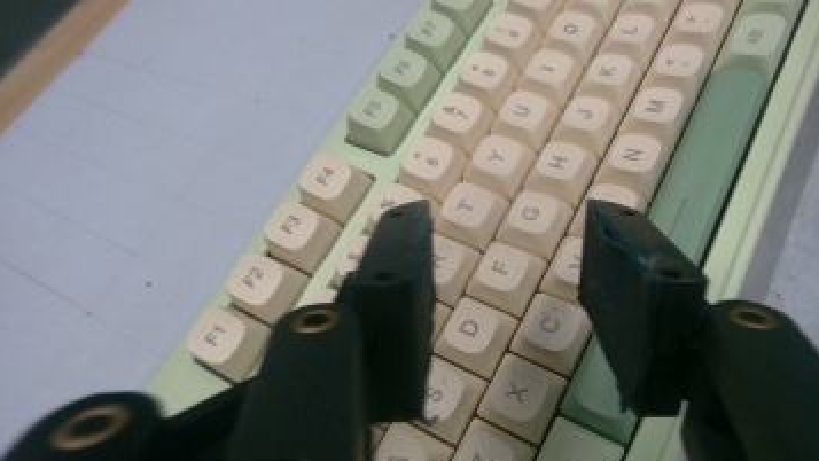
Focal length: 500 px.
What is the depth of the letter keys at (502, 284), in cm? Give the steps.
True span ≈ 1.6 cm
Opposite edges: (493, 304), (519, 250)
Apparent span = √((519 - 493)² + (304 - 250)²) = 60 px
Distance from the camera = focal length · true span / apparent span = 500 · 1.6 / 60 = 13.3 cm
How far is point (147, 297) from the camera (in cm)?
20.3
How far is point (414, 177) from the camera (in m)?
0.152
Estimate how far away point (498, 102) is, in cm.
16.3
